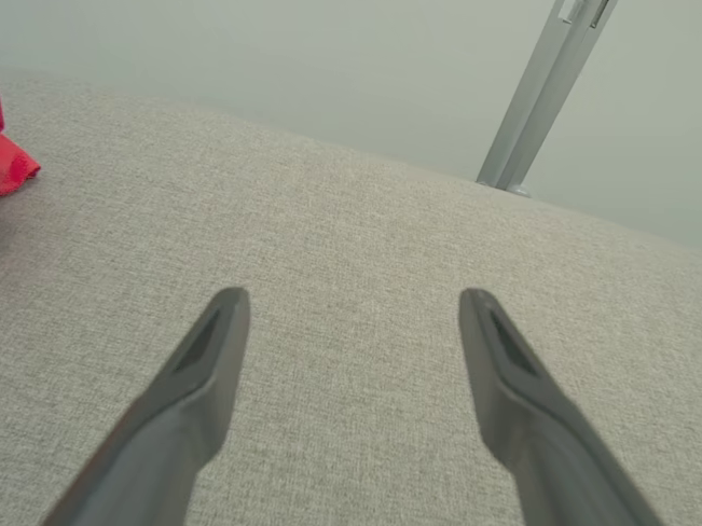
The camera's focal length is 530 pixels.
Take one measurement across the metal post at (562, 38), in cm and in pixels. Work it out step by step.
Real span: about 6.3 cm
Edges: (542, 29), (589, 52)
Apparent span = sqrt((589 - 542)^2 + (52 - 29)^2) = 52 px
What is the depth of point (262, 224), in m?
0.281
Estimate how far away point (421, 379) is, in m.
0.226
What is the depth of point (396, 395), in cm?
21.7
